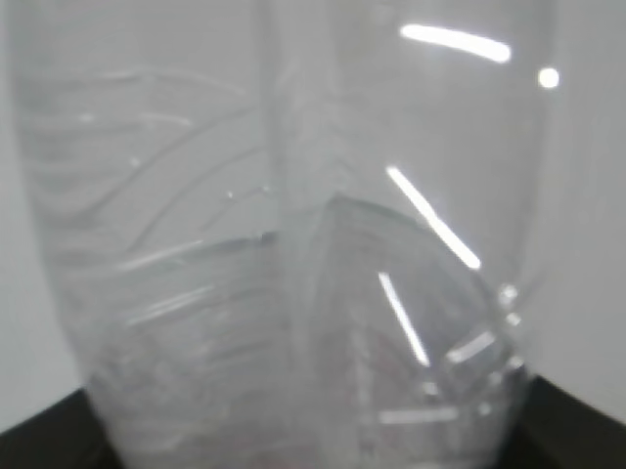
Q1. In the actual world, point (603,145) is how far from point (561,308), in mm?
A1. 114

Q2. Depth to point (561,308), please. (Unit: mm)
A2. 316

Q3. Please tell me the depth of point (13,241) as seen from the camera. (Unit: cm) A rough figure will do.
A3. 36

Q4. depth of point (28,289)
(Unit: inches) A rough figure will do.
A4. 14

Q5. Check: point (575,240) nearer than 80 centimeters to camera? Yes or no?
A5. yes

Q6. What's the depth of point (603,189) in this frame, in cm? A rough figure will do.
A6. 32

